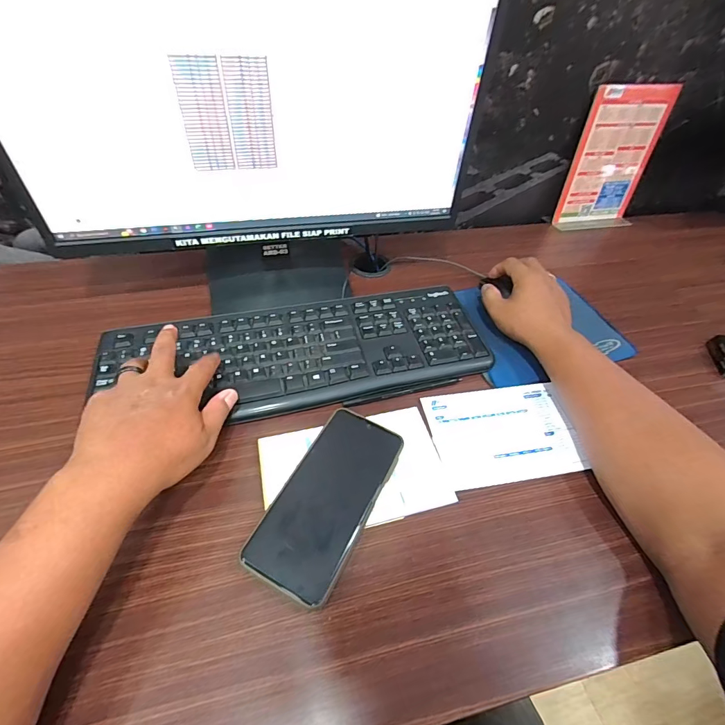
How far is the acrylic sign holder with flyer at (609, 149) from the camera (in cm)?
67.3
